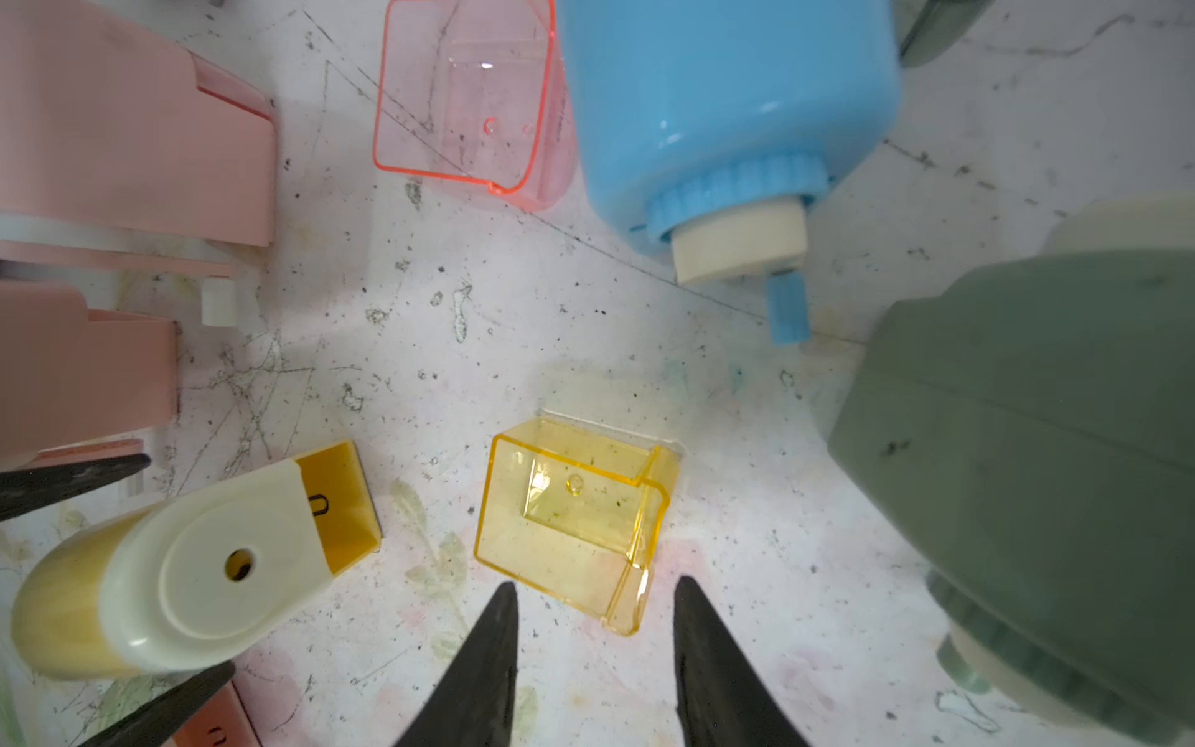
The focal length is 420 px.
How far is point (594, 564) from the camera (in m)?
0.165
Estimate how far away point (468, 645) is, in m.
0.075
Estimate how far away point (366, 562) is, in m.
0.195
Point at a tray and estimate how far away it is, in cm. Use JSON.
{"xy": [568, 523], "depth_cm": 16.6}
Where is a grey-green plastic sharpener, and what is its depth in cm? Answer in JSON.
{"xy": [1035, 453], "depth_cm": 6.4}
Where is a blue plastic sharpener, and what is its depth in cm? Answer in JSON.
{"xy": [724, 109], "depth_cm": 6.2}
